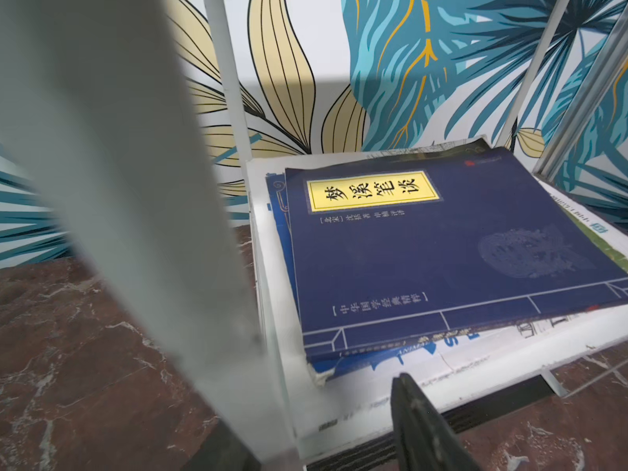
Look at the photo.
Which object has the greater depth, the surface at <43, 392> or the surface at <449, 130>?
the surface at <449, 130>
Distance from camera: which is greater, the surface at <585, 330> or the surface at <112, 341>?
the surface at <112, 341>
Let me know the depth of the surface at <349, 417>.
120 mm
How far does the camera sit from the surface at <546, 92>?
516 mm
